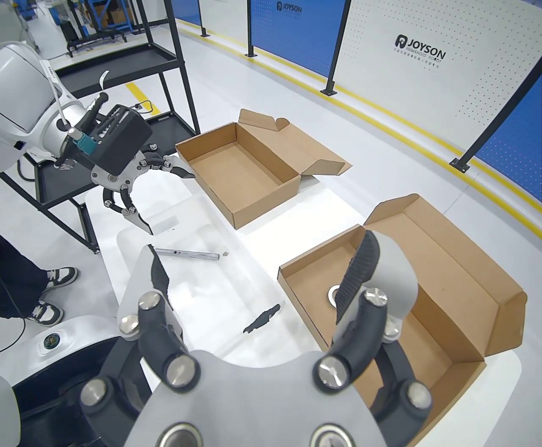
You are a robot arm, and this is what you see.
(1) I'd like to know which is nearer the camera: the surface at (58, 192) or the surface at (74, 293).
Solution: the surface at (58, 192)
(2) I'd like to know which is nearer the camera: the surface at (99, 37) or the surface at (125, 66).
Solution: the surface at (125, 66)
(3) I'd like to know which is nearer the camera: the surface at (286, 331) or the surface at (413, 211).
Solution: the surface at (286, 331)
